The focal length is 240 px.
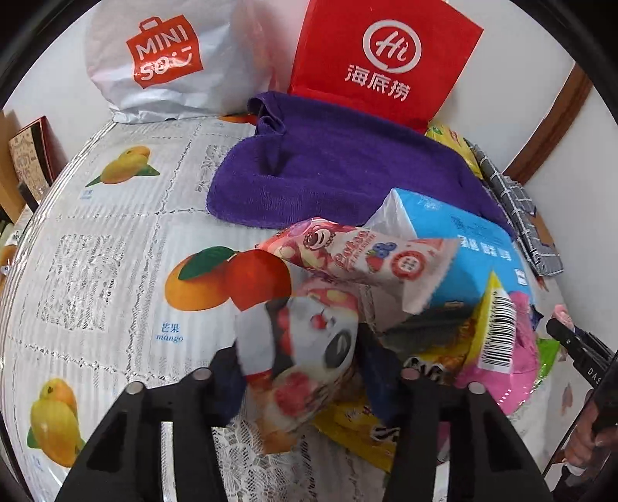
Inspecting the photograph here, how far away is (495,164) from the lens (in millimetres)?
474

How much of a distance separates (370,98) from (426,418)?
360 millimetres

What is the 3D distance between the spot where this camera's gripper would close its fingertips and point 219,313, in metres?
0.05

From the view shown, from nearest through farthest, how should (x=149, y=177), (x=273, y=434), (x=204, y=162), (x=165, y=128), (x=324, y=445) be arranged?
(x=273, y=434)
(x=324, y=445)
(x=149, y=177)
(x=204, y=162)
(x=165, y=128)

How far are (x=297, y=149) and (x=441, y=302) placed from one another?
20.8 cm

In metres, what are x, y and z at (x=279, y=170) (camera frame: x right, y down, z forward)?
(-0.023, -0.089, 0.203)

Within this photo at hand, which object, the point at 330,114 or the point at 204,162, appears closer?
the point at 204,162

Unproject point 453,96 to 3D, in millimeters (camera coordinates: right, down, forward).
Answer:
(311, -362, 324)

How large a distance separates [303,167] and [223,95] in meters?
0.15

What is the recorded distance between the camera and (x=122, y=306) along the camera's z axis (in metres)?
0.12

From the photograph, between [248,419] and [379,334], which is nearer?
[248,419]

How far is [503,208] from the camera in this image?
1.090ft

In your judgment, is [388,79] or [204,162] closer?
[204,162]

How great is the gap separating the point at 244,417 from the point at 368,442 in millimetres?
66

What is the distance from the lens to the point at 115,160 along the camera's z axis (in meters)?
0.17

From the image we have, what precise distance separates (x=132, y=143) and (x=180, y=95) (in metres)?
0.08

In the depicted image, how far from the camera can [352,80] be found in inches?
9.52

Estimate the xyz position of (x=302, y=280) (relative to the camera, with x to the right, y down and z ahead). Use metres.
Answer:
(-0.002, 0.008, 0.157)

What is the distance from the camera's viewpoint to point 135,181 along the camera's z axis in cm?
16.6

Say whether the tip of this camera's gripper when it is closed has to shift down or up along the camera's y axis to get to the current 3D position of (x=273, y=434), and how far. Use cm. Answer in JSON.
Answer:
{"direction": "down", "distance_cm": 3.3}

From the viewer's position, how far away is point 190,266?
0.466 feet

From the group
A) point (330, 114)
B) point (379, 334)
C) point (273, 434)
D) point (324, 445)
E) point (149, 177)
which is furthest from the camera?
point (330, 114)

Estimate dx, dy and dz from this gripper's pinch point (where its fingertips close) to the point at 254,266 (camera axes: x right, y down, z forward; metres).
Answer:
(-0.033, -0.036, 0.023)

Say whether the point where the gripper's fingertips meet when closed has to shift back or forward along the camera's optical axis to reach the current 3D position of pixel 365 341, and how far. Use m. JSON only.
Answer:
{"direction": "back", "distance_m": 0.033}

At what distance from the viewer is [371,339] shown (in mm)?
99

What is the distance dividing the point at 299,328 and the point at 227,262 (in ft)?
0.28

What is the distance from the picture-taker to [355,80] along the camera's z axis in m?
0.24
